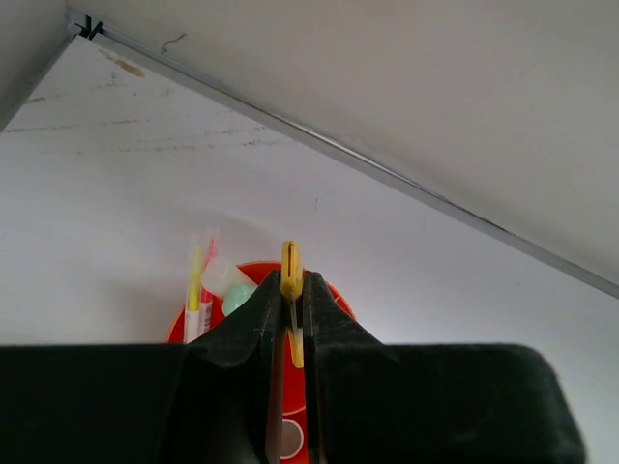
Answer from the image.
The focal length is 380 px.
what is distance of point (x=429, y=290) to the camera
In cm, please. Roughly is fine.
Point (x=429, y=290) sits about 45 centimeters away.
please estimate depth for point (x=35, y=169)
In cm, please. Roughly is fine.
Somewhere near 33 centimeters.
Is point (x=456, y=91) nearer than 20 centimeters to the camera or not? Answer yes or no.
no
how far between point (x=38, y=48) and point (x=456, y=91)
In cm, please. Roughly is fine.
41 centimeters or so.
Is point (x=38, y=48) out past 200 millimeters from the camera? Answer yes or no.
yes
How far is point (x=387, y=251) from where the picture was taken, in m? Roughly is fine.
Maybe 0.45 meters.
